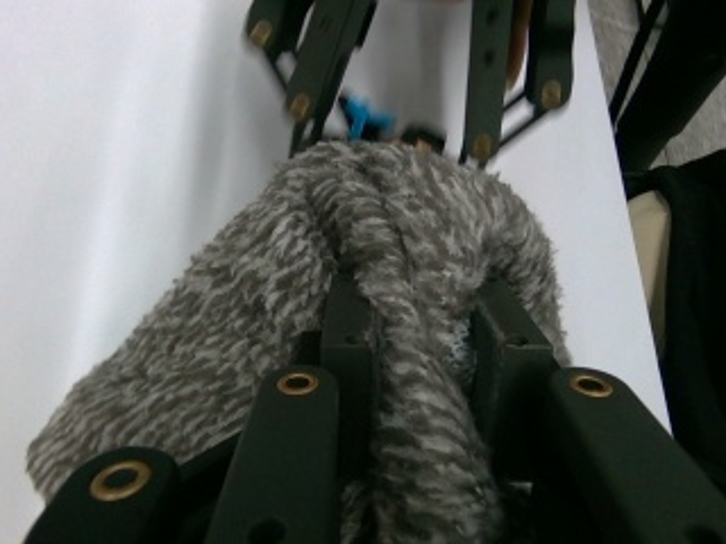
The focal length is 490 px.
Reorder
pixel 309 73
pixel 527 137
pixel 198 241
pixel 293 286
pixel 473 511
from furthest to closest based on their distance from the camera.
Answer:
pixel 527 137
pixel 198 241
pixel 309 73
pixel 293 286
pixel 473 511

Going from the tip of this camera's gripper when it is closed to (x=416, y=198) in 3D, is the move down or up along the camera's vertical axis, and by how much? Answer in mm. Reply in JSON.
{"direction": "up", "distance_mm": 21}

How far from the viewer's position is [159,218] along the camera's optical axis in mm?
196

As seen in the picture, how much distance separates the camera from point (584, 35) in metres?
0.236

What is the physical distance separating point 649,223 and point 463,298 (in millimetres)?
285

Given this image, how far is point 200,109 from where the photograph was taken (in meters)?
0.212

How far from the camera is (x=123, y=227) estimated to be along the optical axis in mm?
194

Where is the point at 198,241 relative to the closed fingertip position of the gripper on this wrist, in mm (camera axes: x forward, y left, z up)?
(80, 75, 19)

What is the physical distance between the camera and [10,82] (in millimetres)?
212

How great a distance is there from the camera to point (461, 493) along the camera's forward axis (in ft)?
0.224

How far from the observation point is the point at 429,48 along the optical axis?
22.8 centimetres

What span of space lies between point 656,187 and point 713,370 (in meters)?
0.141

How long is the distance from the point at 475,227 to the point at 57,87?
208mm

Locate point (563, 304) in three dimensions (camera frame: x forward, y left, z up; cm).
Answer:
(19.3, -7.9, -1.3)

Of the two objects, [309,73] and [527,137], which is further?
[527,137]

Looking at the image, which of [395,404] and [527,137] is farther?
[527,137]

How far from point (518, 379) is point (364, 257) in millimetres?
33

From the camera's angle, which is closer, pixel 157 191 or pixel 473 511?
pixel 473 511

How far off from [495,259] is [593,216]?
0.446 feet

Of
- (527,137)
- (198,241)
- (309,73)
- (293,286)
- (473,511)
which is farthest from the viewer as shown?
(527,137)

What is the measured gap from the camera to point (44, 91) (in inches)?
8.31

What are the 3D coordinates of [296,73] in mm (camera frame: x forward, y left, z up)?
(140, 19, 56)

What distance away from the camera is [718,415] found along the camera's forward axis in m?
0.255

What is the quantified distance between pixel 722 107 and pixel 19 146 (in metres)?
1.284

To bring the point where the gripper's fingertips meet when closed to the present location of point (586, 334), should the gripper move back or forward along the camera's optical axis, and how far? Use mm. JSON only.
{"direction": "forward", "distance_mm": 76}

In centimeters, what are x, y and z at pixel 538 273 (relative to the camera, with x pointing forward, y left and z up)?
(9.7, -3.5, 0.0)

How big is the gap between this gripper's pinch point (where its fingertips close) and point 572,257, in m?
0.115
